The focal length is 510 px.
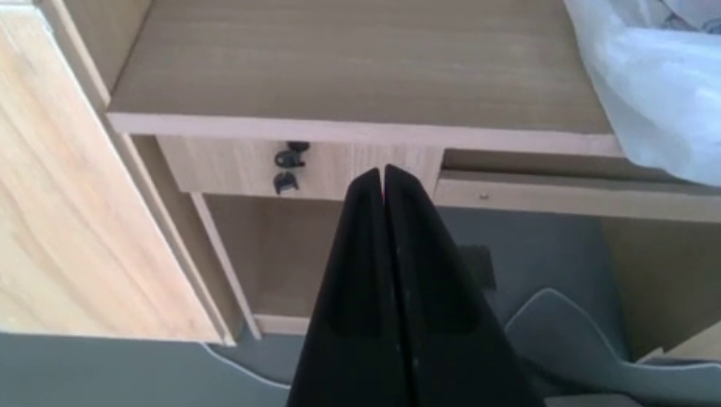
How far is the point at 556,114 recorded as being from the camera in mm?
454

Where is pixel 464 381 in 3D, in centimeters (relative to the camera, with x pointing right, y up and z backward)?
(1.4, -2.4, -6.8)

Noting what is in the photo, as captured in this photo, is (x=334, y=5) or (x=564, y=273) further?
(x=564, y=273)

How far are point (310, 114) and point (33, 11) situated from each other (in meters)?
0.222

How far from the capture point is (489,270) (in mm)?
1136

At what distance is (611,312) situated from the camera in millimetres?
1088

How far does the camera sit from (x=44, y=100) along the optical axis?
1.379 feet

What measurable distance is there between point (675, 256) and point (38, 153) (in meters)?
0.980

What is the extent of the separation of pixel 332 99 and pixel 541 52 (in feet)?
0.689

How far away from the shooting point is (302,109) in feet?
1.466

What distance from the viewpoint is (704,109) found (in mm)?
375

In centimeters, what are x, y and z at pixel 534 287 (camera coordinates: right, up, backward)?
(37.2, -18.1, -111.4)

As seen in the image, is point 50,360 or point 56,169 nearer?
point 56,169

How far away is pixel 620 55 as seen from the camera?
39.9cm

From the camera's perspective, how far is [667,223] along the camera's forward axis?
0.947m

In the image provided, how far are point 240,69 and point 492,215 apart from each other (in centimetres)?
86.8

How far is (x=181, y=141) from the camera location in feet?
1.585

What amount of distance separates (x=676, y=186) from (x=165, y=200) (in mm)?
550

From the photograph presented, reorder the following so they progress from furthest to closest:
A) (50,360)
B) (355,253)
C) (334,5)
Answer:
1. (50,360)
2. (334,5)
3. (355,253)

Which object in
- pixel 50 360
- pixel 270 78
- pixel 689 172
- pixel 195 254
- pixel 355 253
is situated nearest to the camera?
pixel 355 253

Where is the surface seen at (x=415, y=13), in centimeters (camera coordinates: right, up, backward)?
(5.5, 19.6, -52.8)

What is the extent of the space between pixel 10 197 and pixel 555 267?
3.368ft

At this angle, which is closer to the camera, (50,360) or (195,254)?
(195,254)
